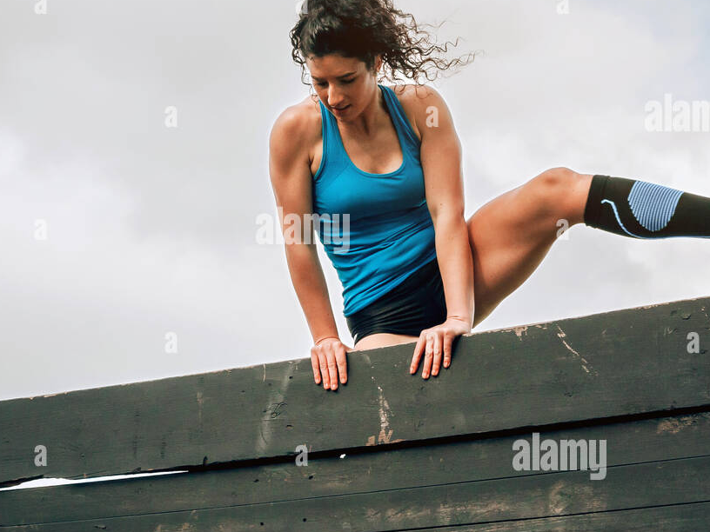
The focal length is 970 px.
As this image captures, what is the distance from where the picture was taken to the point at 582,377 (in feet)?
7.76

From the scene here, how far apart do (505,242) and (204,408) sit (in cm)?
102

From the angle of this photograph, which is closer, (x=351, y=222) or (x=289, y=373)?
(x=289, y=373)

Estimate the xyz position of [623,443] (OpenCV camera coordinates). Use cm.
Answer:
(63, 42, 231)

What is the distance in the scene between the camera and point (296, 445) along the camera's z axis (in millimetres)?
2594

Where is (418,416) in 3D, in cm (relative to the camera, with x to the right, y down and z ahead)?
(16, 39, 249)

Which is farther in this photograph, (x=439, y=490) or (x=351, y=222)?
(x=351, y=222)

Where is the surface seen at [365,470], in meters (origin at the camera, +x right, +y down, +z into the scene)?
(0.03, 0.53, 2.52)

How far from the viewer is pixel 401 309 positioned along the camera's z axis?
10.4 feet

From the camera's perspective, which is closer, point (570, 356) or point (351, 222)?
point (570, 356)

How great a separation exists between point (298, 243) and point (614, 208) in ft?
3.09

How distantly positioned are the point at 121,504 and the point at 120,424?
0.23 m

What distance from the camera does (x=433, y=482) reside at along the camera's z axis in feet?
8.04

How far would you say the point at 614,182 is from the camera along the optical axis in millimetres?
2765

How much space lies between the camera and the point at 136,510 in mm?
2715

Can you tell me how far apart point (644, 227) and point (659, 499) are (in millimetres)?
807

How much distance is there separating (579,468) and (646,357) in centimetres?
30

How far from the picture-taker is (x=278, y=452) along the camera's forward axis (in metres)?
2.61

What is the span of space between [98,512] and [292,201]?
112 cm

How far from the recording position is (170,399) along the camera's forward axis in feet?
9.03

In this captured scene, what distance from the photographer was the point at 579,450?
2340 millimetres
